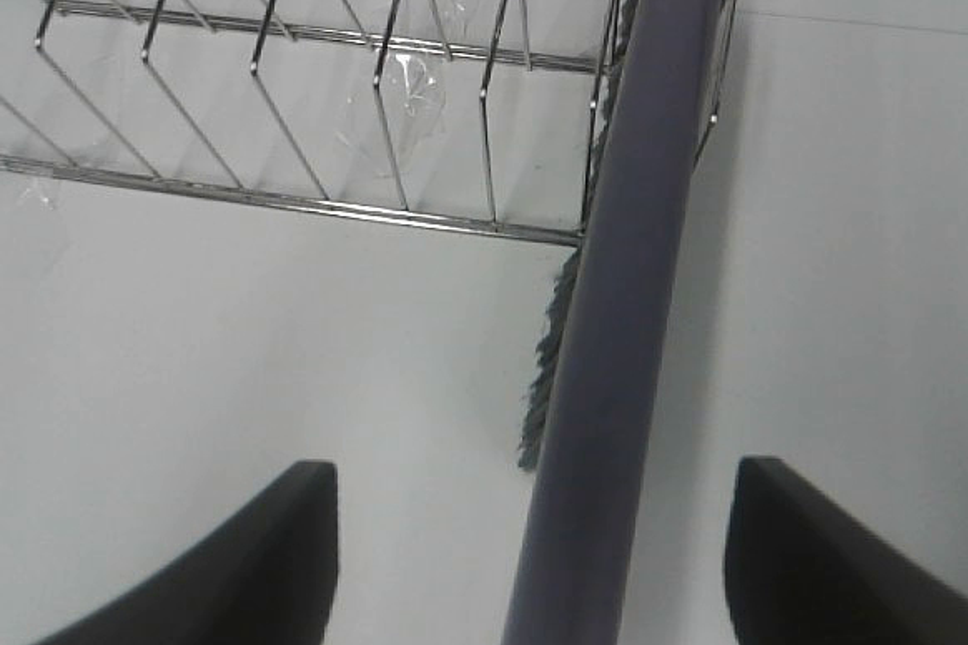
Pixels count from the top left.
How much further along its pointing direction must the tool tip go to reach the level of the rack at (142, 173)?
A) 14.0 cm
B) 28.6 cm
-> B)
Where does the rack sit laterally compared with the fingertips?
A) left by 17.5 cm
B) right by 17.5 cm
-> A)
